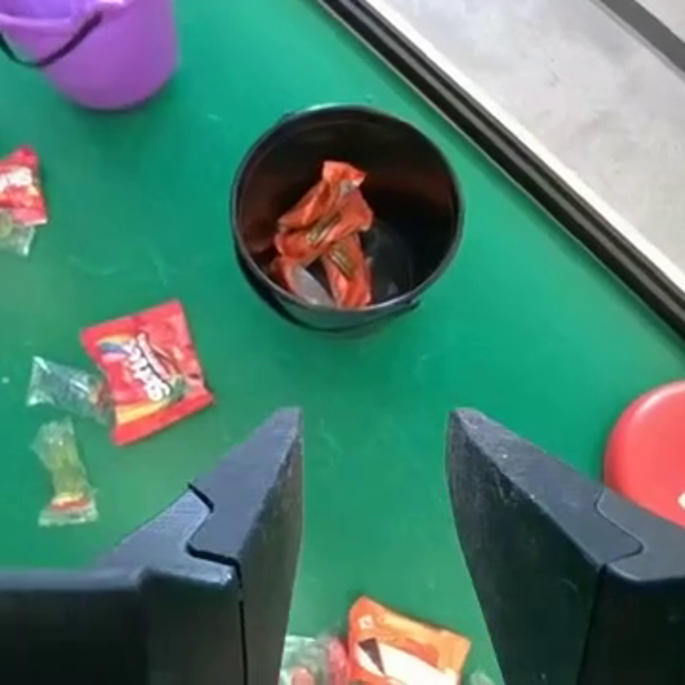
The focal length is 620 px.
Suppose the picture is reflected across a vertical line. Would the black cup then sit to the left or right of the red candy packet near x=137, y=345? left
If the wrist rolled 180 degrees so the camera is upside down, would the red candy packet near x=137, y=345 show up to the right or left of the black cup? right
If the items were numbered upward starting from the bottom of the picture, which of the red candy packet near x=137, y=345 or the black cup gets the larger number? the black cup
